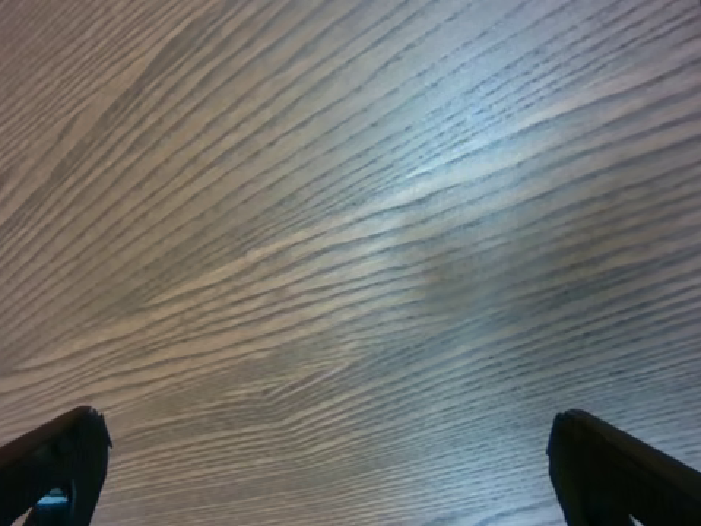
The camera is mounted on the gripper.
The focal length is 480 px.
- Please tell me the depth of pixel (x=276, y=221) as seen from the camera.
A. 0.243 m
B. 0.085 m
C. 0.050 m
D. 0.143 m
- A
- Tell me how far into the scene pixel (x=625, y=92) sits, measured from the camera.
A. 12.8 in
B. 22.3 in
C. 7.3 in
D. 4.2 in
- C
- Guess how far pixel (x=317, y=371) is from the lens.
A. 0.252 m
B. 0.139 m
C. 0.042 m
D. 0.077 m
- A
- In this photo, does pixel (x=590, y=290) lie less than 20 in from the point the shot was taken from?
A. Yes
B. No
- A
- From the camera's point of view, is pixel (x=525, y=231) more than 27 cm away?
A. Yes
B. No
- B
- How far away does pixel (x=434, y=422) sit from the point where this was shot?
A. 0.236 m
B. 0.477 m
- A
